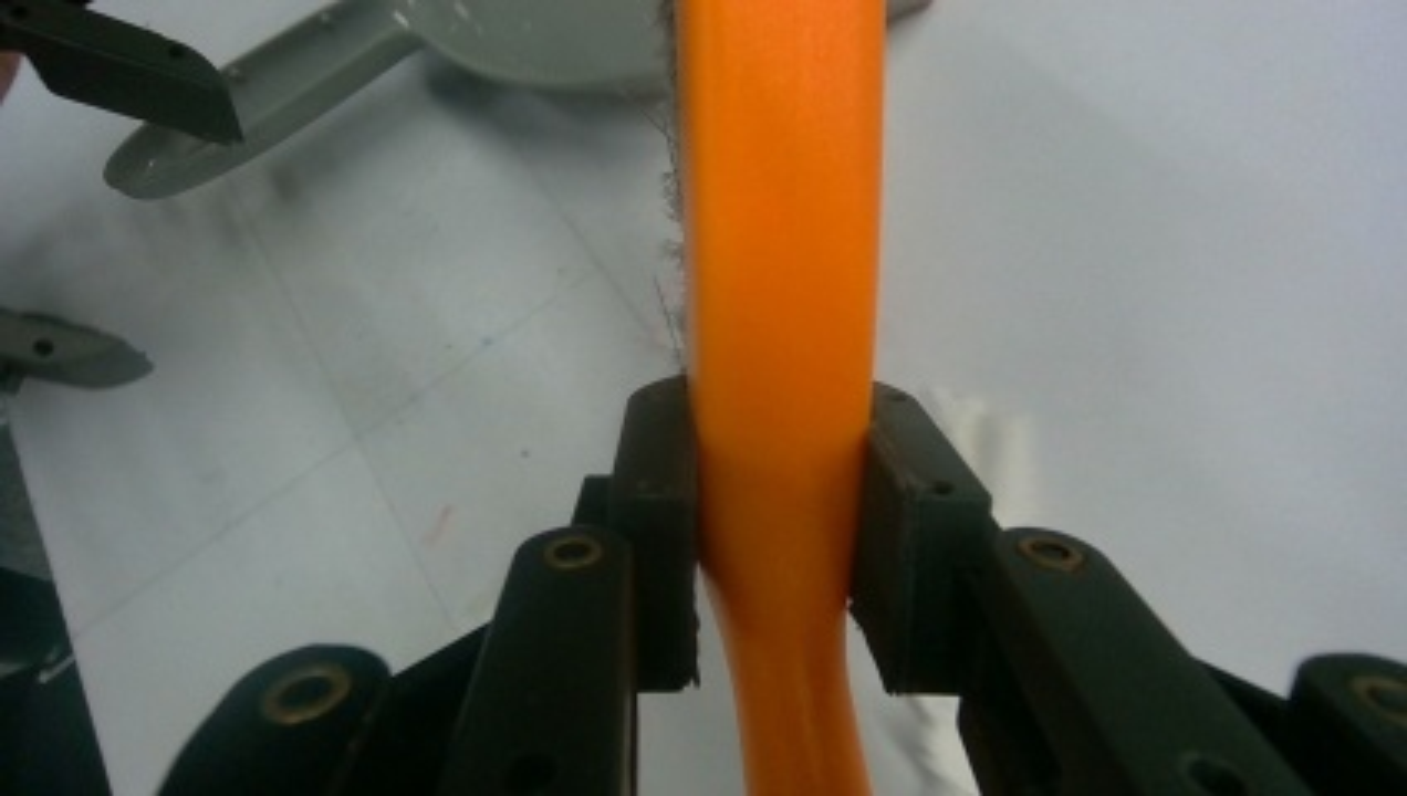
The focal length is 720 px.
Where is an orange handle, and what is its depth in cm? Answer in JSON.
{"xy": [781, 333], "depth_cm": 8.4}
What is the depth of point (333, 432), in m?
0.224
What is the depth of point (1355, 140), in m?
0.191
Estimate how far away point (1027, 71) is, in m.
0.216
